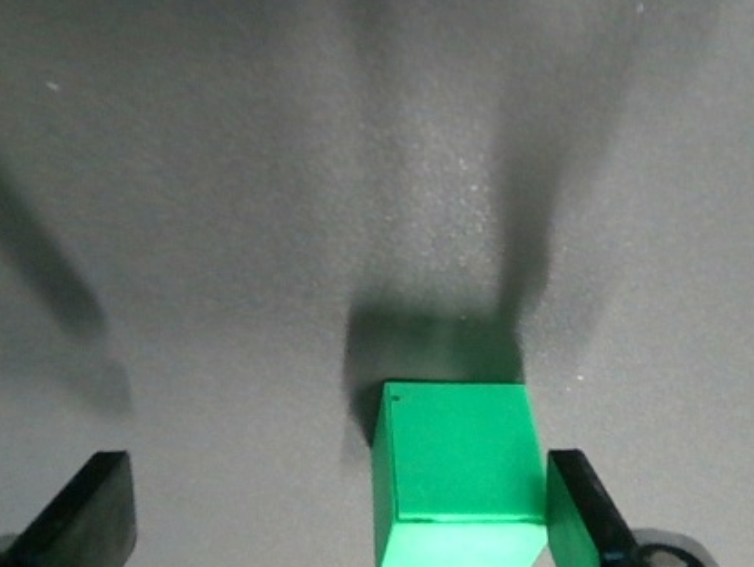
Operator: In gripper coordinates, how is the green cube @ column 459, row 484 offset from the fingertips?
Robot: 2.6 cm right, 1.0 cm up, 1.5 cm back.
